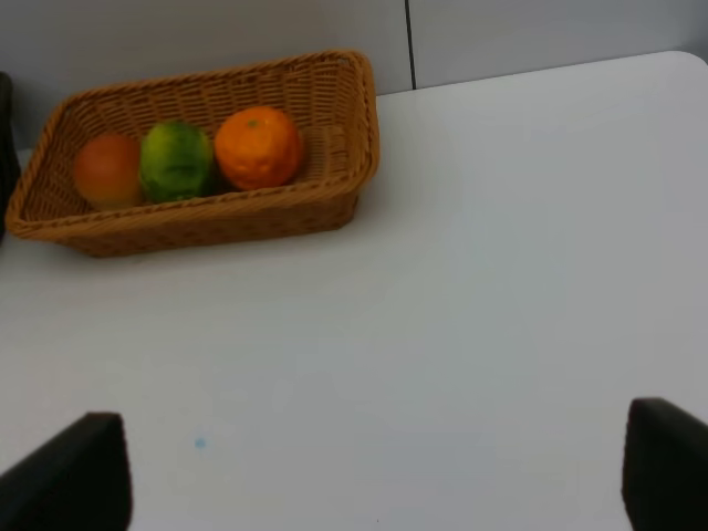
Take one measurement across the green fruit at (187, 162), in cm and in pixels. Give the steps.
Real span ≈ 5.7 cm
Endpoints: (139, 162), (214, 162)
Apparent span = 214 − 139 = 75 px
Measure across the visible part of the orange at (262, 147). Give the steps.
Real span ≈ 7.2 cm
Endpoints: (217, 158), (301, 138)
Apparent span = √((301 − 217)² + (158 − 138)²) = 86 px
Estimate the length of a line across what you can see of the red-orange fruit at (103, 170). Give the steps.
Real span ≈ 5.5 cm
Endpoints: (73, 171), (138, 169)
Apparent span = √((138 − 73)² + (171 − 169)²) = 65 px
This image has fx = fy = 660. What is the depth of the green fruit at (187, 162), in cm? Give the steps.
Distance from the camera = focal length × real span ÷ apparent span = 660 × 5.7 ÷ 75 = 50.2 cm
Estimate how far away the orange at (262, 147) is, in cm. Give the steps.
Distance from the camera = focal length × real span ÷ apparent span = 660 × 7.2 ÷ 86 = 55.3 cm
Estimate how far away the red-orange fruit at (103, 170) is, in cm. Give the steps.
Distance from the camera = focal length × real span ÷ apparent span = 660 × 5.5 ÷ 65 = 55.8 cm
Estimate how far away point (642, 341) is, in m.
0.430
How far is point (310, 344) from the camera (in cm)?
47.0
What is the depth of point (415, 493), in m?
0.384
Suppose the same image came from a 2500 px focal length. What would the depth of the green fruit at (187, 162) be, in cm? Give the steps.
Distance from the camera = focal length × real span ÷ apparent span = 2500 × 5.7 ÷ 75 = 190.0 cm
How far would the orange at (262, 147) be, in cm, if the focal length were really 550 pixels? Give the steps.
Distance from the camera = focal length × real span ÷ apparent span = 550 × 7.2 ÷ 86 = 46.0 cm
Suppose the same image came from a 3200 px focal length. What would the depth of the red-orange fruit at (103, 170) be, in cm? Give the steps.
Distance from the camera = focal length × real span ÷ apparent span = 3200 × 5.5 ÷ 65 = 270.8 cm
